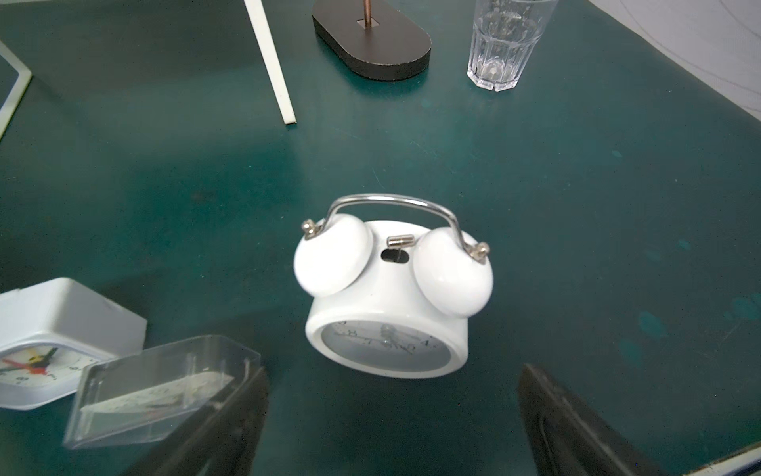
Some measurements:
Q1. side-to-side offset of the white square clock at (x=67, y=329) from fingertips
Use millimetres.
A1. left 160 mm

Q2. Report fingertip-to-round white twin-bell alarm clock at (x=397, y=280) range. Use millimetres.
A2. around 36 mm

Q3. The white square clock at (x=67, y=329): how far in front of the fingers, along the direction the hand points? Use millimetres.
A3. around 34 mm

